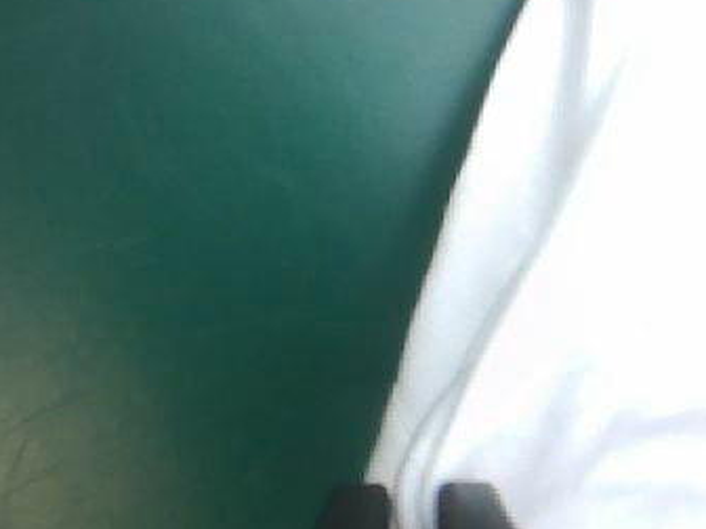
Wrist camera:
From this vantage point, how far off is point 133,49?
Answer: Estimated at 19 cm.
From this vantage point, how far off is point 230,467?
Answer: Estimated at 21 cm.
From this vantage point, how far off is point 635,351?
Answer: Estimated at 17 cm.
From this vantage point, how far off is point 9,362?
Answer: Estimated at 20 cm.
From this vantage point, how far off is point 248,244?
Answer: Estimated at 20 cm.
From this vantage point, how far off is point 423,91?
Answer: Estimated at 19 cm.
